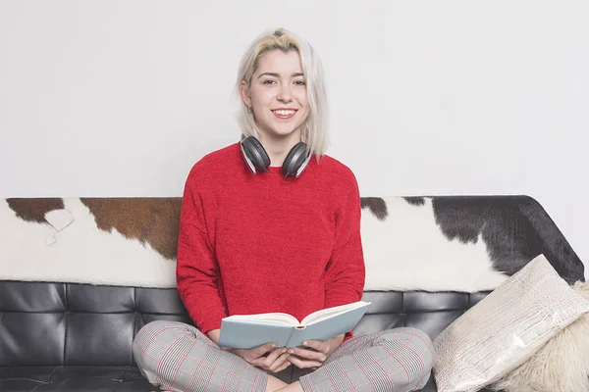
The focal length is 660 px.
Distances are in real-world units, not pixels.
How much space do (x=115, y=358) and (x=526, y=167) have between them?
1.67 metres

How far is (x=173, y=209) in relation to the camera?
210 cm

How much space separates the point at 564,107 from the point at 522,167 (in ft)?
0.93

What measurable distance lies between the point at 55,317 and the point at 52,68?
994 mm

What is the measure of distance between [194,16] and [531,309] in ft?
5.20

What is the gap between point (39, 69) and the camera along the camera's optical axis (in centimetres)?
249

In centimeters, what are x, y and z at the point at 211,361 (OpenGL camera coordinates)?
(-20, -40, -157)

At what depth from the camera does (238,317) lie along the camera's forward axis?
1417 mm

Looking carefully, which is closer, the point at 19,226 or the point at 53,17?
the point at 19,226

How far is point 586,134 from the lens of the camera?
2572mm

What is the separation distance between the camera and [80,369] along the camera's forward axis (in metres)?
1.95

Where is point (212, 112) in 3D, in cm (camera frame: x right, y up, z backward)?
(-31, 32, -248)

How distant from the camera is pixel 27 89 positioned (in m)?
2.50

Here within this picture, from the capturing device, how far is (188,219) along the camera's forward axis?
6.27ft

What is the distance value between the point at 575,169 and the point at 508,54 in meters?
0.53

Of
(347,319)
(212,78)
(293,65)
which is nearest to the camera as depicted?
(347,319)

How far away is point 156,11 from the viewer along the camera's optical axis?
2.46 m

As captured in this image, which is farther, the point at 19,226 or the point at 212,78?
the point at 212,78

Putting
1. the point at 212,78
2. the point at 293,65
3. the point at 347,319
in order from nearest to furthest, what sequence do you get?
the point at 347,319, the point at 293,65, the point at 212,78

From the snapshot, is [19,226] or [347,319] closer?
[347,319]

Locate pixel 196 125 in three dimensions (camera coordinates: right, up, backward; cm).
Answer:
(-37, 27, -248)

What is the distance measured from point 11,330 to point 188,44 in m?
1.19

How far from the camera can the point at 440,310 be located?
2.09m
